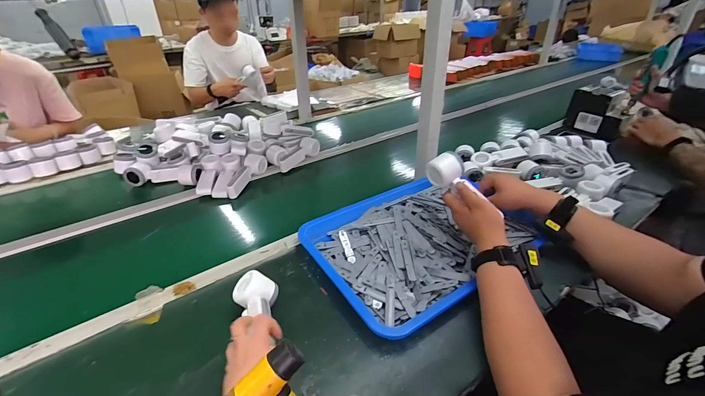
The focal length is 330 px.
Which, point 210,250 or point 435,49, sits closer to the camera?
point 435,49

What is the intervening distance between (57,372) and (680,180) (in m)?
1.70

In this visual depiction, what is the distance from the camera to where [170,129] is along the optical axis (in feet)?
3.51

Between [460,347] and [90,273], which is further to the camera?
[90,273]

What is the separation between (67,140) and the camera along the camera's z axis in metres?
1.15

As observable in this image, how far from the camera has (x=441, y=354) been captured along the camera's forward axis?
0.49m

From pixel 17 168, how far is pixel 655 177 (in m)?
1.88

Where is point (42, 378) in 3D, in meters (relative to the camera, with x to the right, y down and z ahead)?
(-0.443, 0.258, 0.464)

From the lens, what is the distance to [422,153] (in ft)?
2.77

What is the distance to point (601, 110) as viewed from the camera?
3.938 feet

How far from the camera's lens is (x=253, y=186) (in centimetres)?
97.5

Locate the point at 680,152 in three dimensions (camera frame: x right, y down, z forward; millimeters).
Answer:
(999, -139, 992)

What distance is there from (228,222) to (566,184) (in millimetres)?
950

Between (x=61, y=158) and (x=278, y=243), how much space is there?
32.86 inches

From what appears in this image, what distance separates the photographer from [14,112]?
3.945 feet

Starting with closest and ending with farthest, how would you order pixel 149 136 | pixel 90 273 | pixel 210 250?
pixel 90 273
pixel 210 250
pixel 149 136

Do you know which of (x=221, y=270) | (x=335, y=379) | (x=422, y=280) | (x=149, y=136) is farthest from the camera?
(x=149, y=136)

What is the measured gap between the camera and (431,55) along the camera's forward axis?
0.72 meters

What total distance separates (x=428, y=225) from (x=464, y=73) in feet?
5.53

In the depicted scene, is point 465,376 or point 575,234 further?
point 575,234

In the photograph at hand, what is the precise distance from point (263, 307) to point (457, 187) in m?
0.40

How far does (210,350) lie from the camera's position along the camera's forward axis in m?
0.51

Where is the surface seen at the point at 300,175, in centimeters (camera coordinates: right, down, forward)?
(-16.7, -7.1, 103.8)
